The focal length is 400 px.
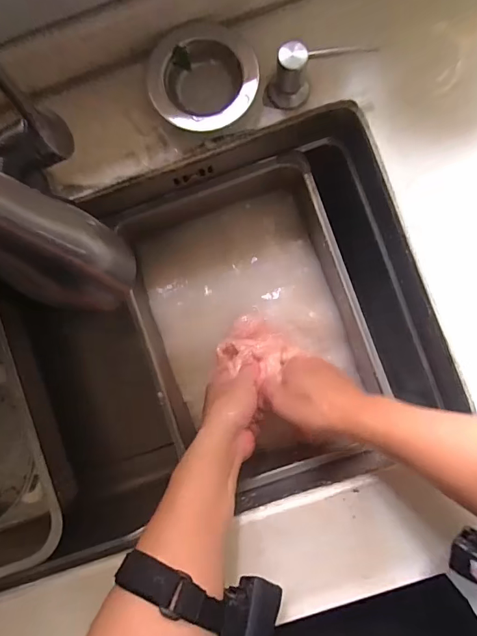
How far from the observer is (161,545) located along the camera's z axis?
29.7cm

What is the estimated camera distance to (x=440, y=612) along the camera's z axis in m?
0.51

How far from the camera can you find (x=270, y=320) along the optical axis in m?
0.53

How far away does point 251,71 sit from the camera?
0.40m

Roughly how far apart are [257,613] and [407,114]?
472 millimetres

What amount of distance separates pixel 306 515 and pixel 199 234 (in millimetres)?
348

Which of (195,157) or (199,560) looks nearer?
(199,560)

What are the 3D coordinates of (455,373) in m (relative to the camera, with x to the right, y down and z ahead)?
(0.217, 0.055, 0.402)

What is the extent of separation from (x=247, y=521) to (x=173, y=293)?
28.4cm

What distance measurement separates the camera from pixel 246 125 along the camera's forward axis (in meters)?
0.42

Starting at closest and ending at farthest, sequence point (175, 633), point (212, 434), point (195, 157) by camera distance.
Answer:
point (175, 633), point (212, 434), point (195, 157)

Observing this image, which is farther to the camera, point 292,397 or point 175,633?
point 292,397

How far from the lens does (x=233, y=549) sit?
39.5 cm

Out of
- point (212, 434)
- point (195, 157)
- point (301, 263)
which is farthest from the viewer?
point (301, 263)

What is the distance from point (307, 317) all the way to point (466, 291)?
0.19 metres

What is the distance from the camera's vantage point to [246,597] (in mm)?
304

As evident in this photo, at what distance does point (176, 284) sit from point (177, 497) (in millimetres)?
279

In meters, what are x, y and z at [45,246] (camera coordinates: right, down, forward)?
(-0.076, -0.028, 0.158)

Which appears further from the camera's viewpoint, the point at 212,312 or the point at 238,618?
the point at 212,312

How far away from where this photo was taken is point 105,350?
0.68m

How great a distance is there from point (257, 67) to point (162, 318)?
1.006 ft

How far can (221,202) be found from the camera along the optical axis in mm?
514

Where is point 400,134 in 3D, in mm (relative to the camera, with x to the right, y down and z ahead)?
(166, -188, 413)
